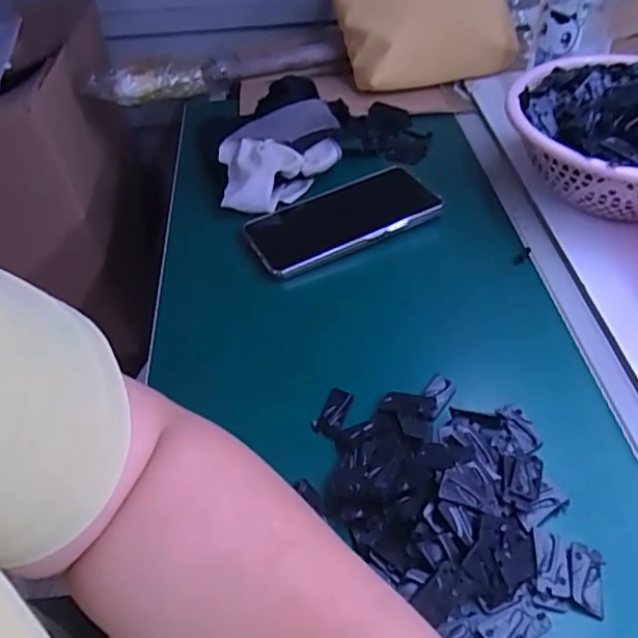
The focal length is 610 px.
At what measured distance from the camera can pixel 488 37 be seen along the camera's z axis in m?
0.633

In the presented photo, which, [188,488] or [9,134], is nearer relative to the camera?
[188,488]

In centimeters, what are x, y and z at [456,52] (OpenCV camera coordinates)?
(14.7, -28.5, 64.1)

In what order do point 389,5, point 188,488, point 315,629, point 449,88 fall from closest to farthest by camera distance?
point 315,629 < point 188,488 < point 389,5 < point 449,88

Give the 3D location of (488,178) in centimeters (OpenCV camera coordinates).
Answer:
(15.6, -12.9, 55.8)

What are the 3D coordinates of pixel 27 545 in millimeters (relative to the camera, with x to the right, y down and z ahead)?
(-118, 91, 250)

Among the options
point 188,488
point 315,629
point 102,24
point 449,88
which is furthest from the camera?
point 102,24

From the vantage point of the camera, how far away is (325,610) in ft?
0.809

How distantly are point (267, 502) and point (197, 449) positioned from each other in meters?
0.044

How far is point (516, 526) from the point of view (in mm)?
330

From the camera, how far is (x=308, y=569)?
0.261 meters

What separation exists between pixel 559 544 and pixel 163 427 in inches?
8.47

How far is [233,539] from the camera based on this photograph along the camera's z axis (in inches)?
10.30

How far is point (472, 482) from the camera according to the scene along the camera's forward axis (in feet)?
1.078

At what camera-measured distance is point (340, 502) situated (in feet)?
1.127

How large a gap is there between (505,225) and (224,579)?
14.46 inches

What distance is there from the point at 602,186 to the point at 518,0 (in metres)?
0.363

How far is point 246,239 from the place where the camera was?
0.510m

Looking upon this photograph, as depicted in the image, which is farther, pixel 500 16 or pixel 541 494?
pixel 500 16

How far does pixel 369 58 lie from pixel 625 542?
0.532m

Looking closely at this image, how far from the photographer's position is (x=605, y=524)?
336 millimetres

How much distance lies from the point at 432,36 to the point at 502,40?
0.076 m
